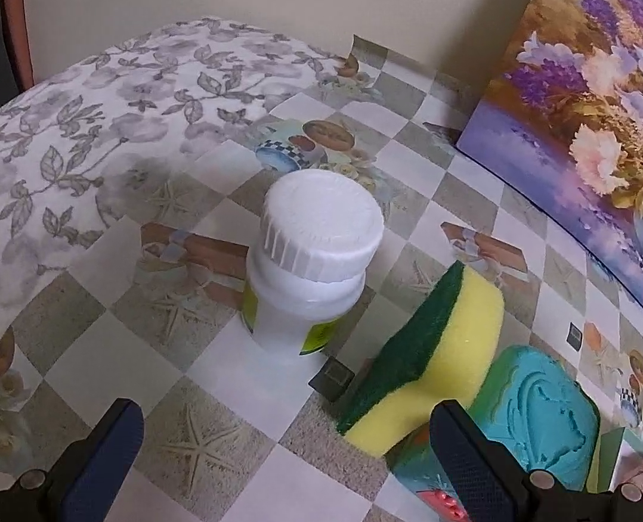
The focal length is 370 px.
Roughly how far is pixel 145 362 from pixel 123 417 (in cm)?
11.3

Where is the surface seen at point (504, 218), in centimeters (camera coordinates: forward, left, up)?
(34.5, -19.0, 4.7)

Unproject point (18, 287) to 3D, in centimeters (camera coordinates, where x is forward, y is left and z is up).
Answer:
(19.2, 21.1, -1.2)

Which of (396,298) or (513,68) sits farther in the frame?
(513,68)

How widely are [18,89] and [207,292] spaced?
4.728 ft

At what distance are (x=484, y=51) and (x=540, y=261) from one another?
288 millimetres

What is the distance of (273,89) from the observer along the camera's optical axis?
38.7 cm

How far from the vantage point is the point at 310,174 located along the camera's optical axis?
0.517ft

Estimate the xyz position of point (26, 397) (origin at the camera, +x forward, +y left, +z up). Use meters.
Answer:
(0.154, 0.175, -0.078)

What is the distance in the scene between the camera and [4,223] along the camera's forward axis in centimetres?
21.6

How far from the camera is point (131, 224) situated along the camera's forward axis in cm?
24.2

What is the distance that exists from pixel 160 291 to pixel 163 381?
0.061 metres

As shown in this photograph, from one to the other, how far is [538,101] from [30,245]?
1.637 feet

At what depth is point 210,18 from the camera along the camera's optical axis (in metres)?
0.519

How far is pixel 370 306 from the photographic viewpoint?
0.812 feet

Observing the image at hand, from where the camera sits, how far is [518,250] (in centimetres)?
32.2

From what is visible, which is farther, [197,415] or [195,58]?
[195,58]

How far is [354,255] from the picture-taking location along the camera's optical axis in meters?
0.139

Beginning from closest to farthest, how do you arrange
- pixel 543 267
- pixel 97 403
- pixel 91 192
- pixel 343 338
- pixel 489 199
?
pixel 97 403
pixel 343 338
pixel 91 192
pixel 543 267
pixel 489 199

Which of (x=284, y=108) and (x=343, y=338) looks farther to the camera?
(x=284, y=108)

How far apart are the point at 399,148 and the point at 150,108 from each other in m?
0.263

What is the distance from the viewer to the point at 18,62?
852 mm

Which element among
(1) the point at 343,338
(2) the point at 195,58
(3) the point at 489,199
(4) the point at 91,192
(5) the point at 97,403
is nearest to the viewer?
(5) the point at 97,403
